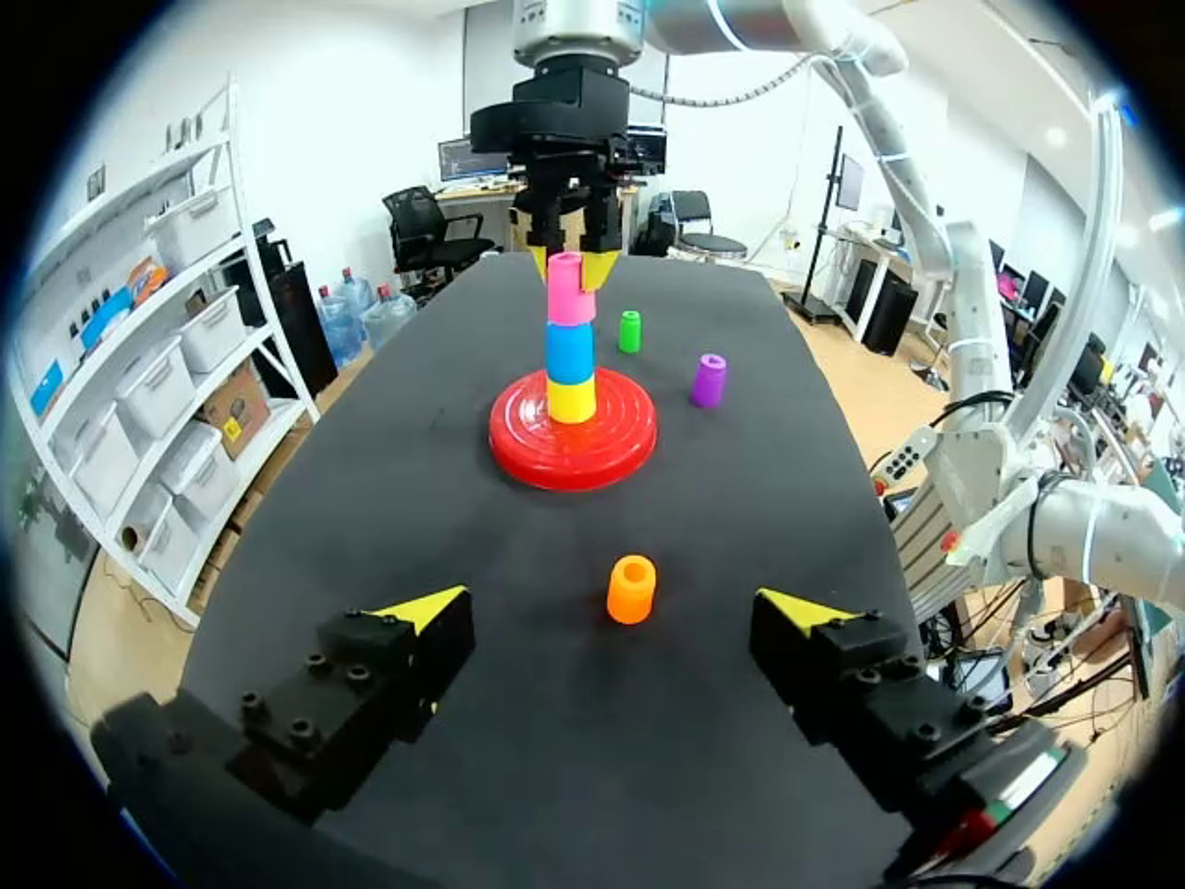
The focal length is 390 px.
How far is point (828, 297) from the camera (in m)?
2.143
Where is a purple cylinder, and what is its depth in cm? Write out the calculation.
Pixel: (708, 380)
Edge pixels: (704, 406), (716, 353)
Size in the image = √((716 - 704)² + (406 - 353)²) = 54 px
True size ≈ 6.2 cm
Distance from the camera = focal length × true size / size in the image = 390 × 6.2 / 54 = 44.8 cm
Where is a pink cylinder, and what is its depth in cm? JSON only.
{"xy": [565, 289], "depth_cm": 28.8}
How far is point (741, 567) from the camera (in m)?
0.296
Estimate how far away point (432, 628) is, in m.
0.077
